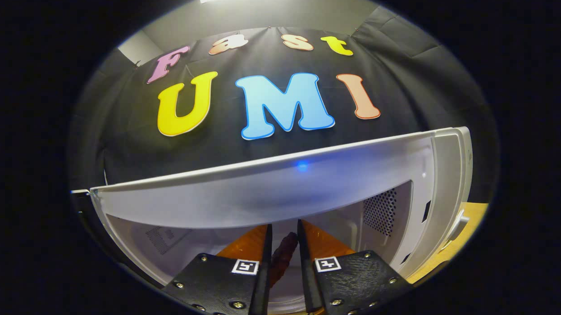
Tell me how far into the scene the spot at pixel <298, 93> sits, measured from the camera. Answer: approximately 20 inches
Judging by depth only, is the spot at pixel <277, 53> nearer to the viewer than the spot at pixel <169, 131>? (yes/no) Answer: no
Depth of the spot at pixel <239, 151> from the viewer? Answer: approximately 18 inches
